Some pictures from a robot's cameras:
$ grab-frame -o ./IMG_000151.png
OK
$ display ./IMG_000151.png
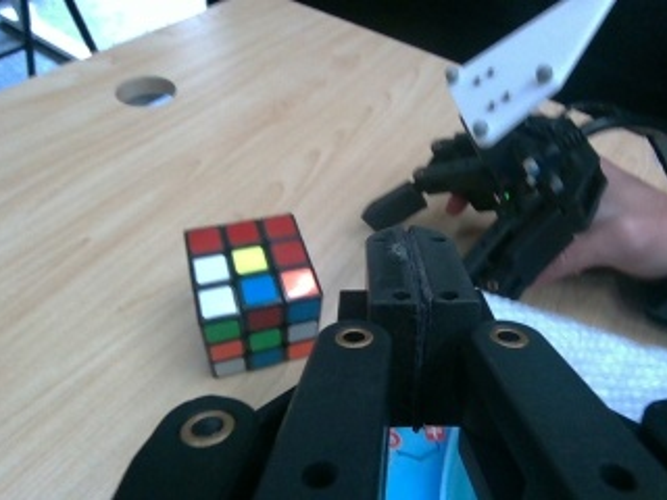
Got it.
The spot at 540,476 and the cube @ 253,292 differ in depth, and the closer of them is the spot at 540,476.
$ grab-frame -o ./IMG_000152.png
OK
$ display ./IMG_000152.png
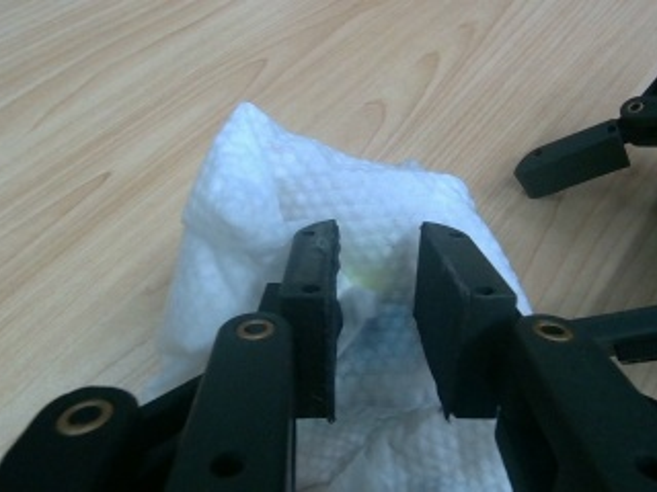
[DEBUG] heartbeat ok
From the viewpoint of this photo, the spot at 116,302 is seven inches away.
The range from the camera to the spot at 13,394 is six inches.
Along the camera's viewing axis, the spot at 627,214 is eight inches out.
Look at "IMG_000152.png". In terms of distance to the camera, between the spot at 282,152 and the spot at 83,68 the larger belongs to the spot at 83,68.
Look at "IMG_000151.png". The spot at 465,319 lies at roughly three inches from the camera.
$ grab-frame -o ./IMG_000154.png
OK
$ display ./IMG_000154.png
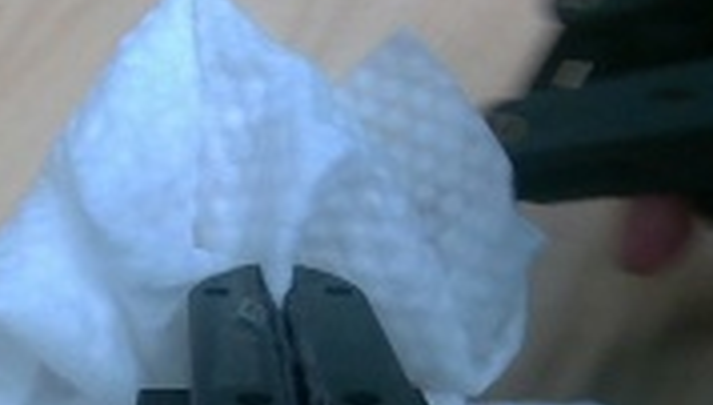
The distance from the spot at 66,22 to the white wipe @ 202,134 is six inches.
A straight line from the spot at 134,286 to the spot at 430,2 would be six inches long.
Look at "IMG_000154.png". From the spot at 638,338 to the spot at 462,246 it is three inches.
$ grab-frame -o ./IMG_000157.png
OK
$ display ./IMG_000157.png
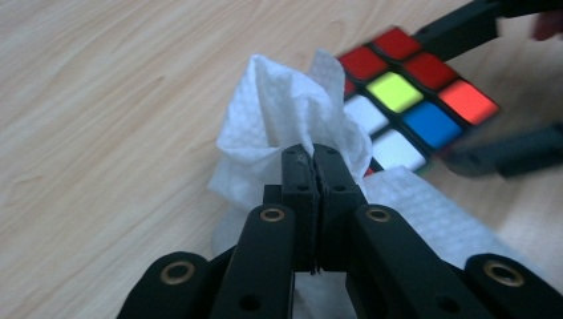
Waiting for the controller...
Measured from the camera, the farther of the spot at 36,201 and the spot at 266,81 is the spot at 36,201.
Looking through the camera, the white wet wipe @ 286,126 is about four inches away.
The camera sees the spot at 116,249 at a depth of six inches.
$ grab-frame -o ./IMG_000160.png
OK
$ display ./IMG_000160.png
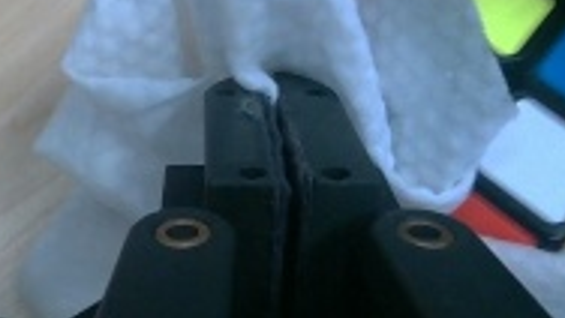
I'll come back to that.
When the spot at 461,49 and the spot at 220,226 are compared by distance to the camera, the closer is the spot at 220,226.
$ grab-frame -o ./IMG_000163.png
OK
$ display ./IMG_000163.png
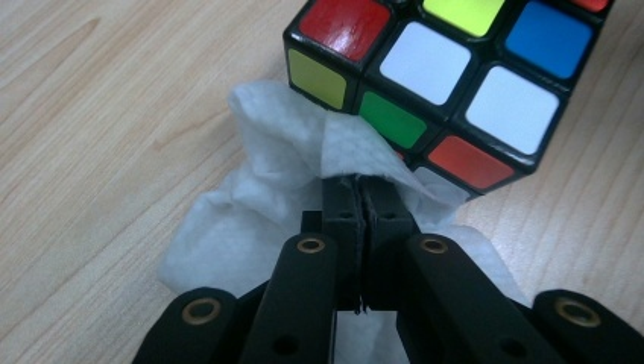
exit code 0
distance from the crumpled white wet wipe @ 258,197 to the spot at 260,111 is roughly one inch
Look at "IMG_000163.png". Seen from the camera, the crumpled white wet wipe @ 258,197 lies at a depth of four inches.
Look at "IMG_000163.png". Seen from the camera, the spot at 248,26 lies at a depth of five inches.
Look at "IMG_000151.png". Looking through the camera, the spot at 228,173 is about fourteen inches away.
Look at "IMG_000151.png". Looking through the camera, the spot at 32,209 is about twelve inches away.
